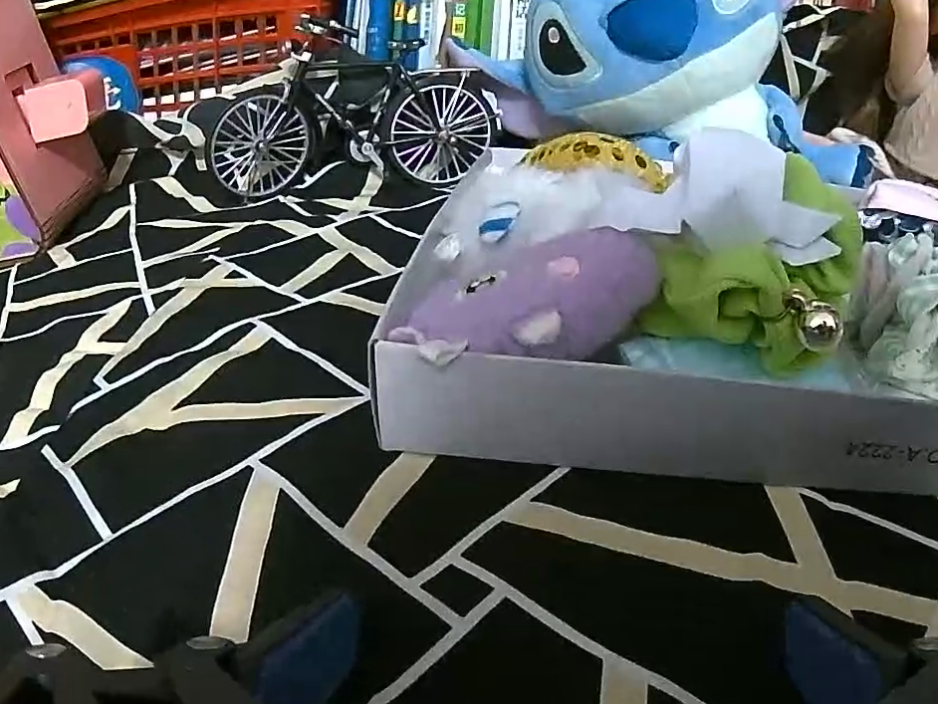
Tell me how wide the purple plush located at 566,297 is.
A: 6.1cm
B: 12.9cm
C: 2.9cm

C

how long is the purple plush located at 566,297
A: 14.1cm
B: 6.8cm

B

At what distance from the camera does the Stitch plush located at 654,22 appear?
A: 32.8cm
B: 15.3cm

A

I want to know how far the purple plush located at 566,297 is from the camera.
A: 19.5cm
B: 37.4cm

A

